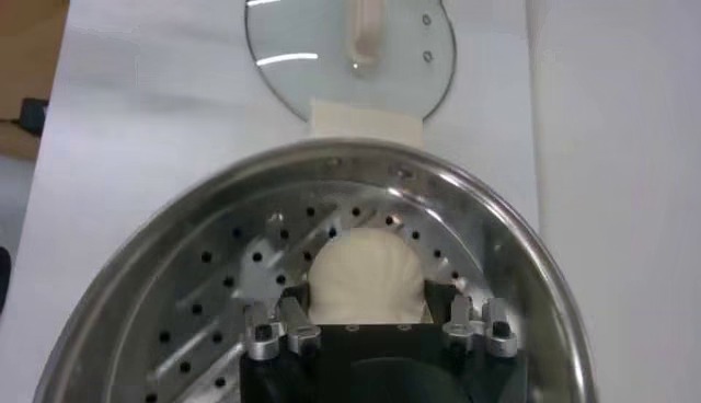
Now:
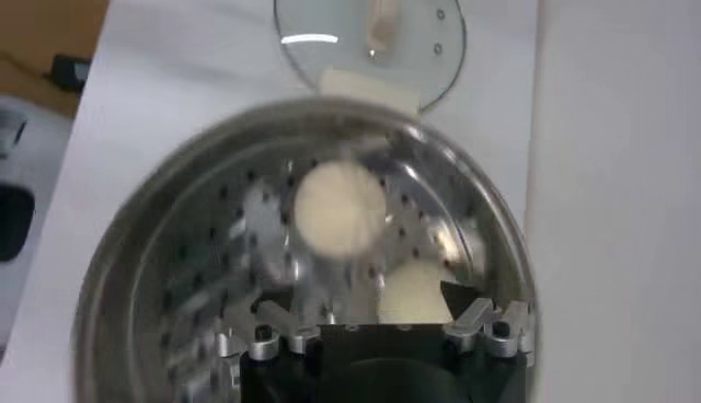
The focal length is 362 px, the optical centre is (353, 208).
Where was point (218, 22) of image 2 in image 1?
[186, 51]
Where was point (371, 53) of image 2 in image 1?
[355, 66]
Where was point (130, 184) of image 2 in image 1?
[103, 242]
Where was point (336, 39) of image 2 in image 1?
[317, 56]
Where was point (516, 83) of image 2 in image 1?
[513, 84]
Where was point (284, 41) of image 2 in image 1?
[259, 63]
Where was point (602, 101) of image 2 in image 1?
[606, 94]
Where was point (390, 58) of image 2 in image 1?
[376, 69]
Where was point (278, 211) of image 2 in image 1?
[273, 269]
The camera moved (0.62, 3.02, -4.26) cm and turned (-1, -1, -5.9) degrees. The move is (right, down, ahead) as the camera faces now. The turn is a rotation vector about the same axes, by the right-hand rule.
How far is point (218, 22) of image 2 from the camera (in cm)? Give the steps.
Same point in image 1: (186, 51)
Lens distortion: small
Without the rotation = (186, 51) rotated by (1, 1, 5.9) degrees = (210, 29)
Shift in x = 210 - 218 = -8 px, too small to triangulate
Depth by eye ~ 46.3 cm
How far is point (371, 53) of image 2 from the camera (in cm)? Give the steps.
Same point in image 1: (355, 66)
Lens distortion: small
Without the rotation = (355, 66) rotated by (1, 1, 5.9) degrees = (376, 60)
Shift in y = 60 - 53 = 7 px, too small to triangulate
Depth by eye ~ 50.0 cm
